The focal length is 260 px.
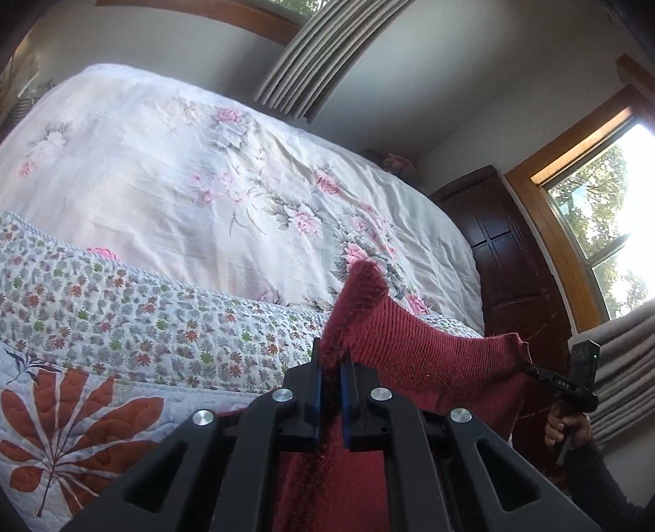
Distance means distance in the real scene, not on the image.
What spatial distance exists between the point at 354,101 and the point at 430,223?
0.967 m

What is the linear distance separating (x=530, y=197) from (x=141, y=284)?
65.70 inches

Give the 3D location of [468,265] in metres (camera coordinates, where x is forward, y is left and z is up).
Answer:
(1.018, -0.617, 0.008)

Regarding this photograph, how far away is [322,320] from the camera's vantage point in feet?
1.456

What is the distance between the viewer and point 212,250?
494 millimetres

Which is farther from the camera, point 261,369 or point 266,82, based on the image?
point 266,82

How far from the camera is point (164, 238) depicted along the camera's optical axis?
456 mm

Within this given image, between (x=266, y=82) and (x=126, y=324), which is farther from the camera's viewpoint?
(x=266, y=82)

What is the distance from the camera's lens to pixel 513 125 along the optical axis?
1.217m

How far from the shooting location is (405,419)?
0.062 metres

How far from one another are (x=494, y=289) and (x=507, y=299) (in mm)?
85

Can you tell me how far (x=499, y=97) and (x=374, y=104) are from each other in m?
1.024

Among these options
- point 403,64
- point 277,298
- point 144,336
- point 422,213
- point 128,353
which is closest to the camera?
point 128,353

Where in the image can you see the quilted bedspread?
(78, 395)

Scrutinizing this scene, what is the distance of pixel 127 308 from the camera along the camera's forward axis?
222mm

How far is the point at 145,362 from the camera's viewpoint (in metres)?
0.193

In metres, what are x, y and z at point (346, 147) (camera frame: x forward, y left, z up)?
(1.705, -0.129, 0.844)

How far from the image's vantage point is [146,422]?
5.59 inches
